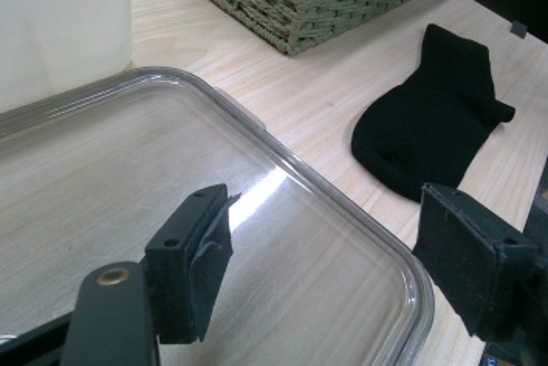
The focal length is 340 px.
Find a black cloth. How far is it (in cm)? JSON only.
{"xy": [426, 126], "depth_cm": 24.5}
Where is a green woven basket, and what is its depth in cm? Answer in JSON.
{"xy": [296, 24], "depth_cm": 23.6}
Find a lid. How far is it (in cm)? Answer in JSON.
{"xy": [85, 163], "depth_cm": 15.6}
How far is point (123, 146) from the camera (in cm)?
16.7
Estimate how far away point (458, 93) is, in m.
0.287
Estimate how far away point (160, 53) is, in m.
0.219
